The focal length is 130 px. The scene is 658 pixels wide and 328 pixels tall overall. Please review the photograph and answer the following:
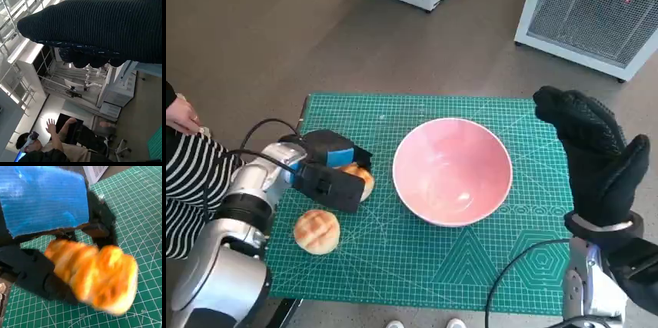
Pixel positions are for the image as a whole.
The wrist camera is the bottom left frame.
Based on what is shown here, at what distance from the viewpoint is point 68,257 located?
76 mm

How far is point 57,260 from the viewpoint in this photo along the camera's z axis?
7.5cm

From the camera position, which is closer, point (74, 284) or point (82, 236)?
point (74, 284)

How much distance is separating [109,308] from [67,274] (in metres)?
0.026

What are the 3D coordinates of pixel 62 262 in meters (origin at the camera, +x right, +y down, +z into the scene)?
(-0.010, 0.009, 0.074)

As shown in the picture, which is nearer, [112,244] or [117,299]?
[117,299]

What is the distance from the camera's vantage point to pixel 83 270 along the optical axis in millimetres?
67

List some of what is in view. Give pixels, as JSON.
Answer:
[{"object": "green mat", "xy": [152, 210]}]

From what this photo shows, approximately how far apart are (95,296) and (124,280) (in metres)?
0.015

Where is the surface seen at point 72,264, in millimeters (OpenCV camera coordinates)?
(-5, 9, 72)

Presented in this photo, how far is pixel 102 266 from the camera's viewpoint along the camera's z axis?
2.63 inches

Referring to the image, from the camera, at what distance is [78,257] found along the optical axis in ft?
0.239

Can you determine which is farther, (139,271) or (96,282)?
(139,271)

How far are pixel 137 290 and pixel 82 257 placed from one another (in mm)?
121

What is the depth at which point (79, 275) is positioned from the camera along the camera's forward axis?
66 millimetres

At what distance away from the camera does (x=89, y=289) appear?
63 millimetres

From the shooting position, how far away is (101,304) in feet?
0.196

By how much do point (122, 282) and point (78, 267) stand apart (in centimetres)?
2.3
